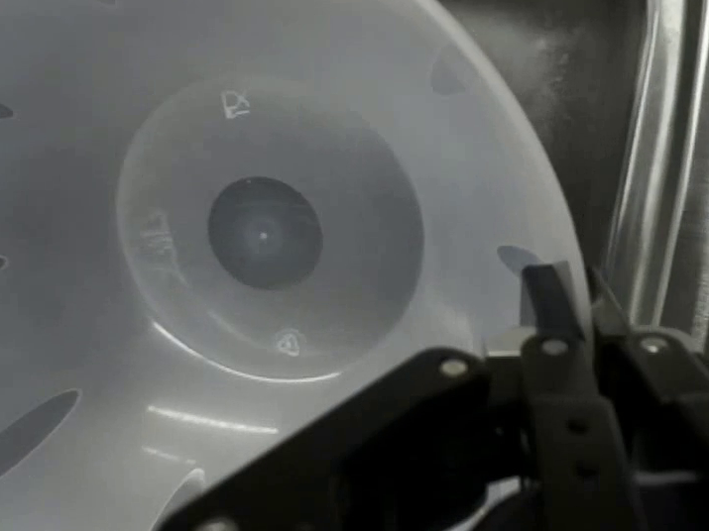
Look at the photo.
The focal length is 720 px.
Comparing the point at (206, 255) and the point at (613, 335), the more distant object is the point at (206, 255).
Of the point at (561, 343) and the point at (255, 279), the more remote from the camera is the point at (255, 279).
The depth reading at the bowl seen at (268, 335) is 25.4 centimeters.
